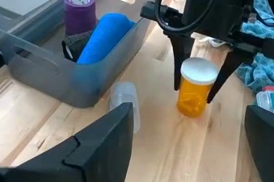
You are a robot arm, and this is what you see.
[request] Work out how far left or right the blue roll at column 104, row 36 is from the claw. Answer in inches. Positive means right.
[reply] -3.4
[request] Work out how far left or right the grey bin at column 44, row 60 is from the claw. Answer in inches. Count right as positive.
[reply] -5.4
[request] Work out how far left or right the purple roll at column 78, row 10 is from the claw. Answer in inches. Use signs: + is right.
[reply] -5.4
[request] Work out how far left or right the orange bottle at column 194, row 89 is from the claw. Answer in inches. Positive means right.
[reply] 0.9
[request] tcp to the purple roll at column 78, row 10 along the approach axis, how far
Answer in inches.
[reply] 11.4
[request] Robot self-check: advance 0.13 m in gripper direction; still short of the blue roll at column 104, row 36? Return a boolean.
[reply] true
